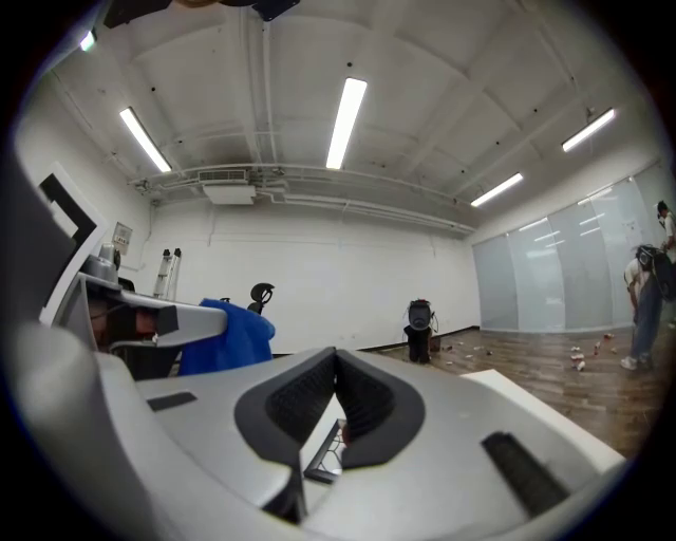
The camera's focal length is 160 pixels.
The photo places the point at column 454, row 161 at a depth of 2.6 m.
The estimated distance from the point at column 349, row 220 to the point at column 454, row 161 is 2.8 m.
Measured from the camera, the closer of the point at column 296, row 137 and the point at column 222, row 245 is the point at column 296, row 137.
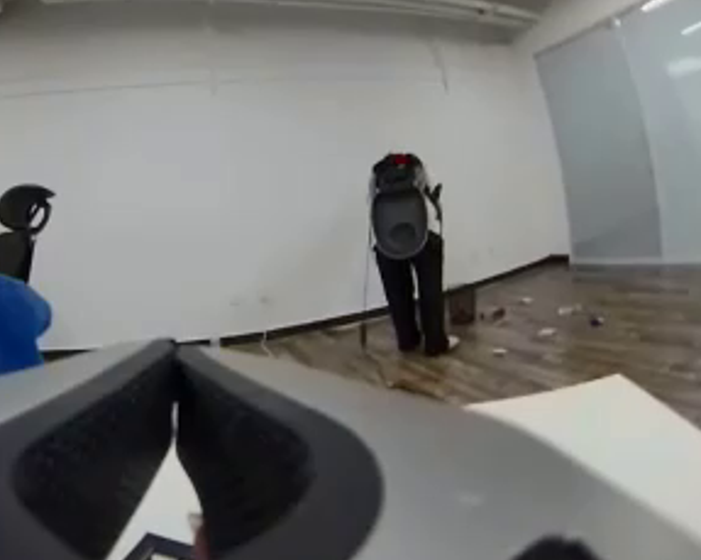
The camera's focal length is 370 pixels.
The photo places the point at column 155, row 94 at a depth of 2.4 m.
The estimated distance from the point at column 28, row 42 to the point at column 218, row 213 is 2.2 m.
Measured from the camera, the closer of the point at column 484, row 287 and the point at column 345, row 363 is the point at column 345, row 363.
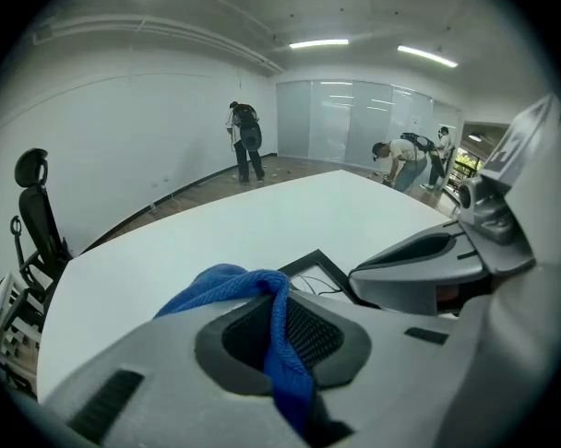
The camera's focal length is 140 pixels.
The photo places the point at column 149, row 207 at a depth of 1.9 m.
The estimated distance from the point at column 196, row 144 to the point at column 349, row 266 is 3.2 m.
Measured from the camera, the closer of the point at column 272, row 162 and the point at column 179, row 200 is the point at column 179, row 200.
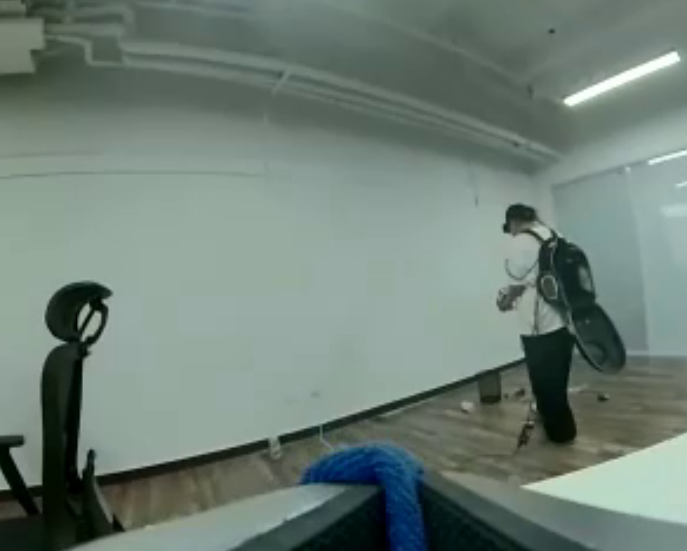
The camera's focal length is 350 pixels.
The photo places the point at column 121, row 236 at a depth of 2.4 m.
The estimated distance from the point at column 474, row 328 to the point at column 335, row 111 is 2.8 m.
